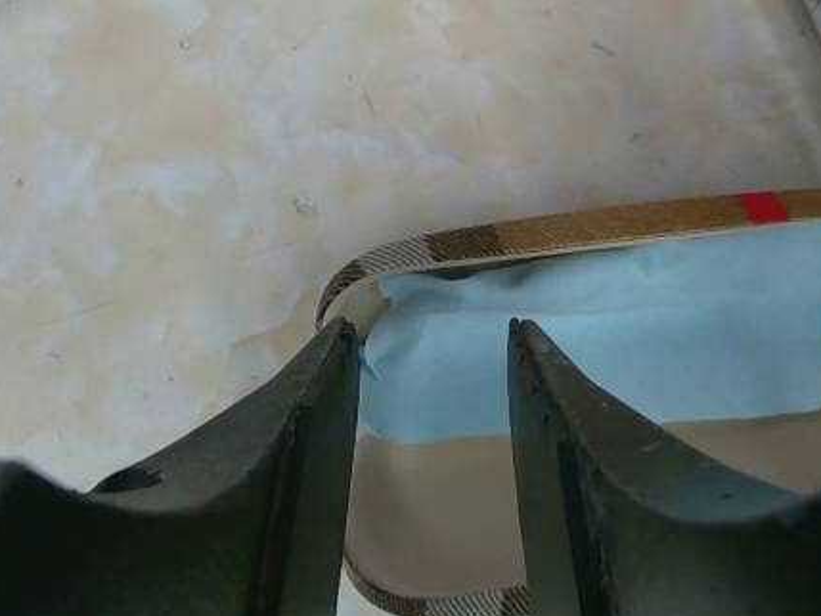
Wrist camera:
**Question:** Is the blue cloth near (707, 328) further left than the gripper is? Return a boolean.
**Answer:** False

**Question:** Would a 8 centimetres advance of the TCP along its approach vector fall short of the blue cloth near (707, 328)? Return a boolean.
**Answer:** False

